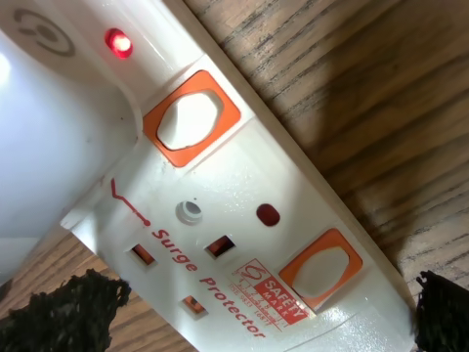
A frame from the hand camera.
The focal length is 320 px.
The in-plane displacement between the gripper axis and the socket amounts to 0.4 cm to the left and 2.4 cm up.
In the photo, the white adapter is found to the left of the gripper.
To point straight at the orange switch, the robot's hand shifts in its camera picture up.
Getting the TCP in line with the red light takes 3.4 cm to the left and 6.8 cm up.
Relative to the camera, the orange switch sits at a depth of 7.7 cm.
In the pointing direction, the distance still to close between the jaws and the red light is 0.6 cm.
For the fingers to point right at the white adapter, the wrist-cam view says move up.
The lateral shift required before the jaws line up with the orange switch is 1.9 cm to the left.
